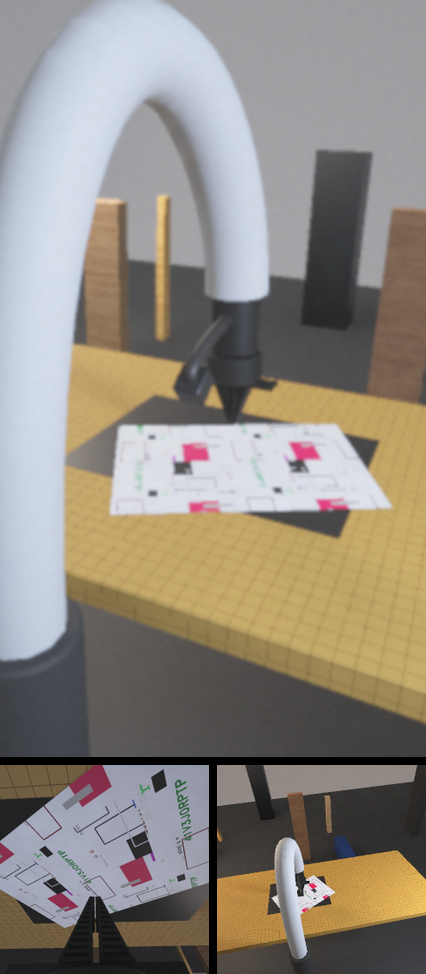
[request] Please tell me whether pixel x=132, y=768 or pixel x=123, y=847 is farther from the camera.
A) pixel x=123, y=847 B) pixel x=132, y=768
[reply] A
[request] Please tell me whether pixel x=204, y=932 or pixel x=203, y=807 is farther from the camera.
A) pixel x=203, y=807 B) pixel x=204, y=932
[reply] B
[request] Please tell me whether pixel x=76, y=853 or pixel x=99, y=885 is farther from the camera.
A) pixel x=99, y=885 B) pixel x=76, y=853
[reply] A
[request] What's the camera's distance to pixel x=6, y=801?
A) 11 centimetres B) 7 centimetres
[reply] A
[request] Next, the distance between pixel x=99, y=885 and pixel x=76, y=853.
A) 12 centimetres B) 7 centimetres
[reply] B
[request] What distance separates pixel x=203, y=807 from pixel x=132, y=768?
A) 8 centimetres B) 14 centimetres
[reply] A
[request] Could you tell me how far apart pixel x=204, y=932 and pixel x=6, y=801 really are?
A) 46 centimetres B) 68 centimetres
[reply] A
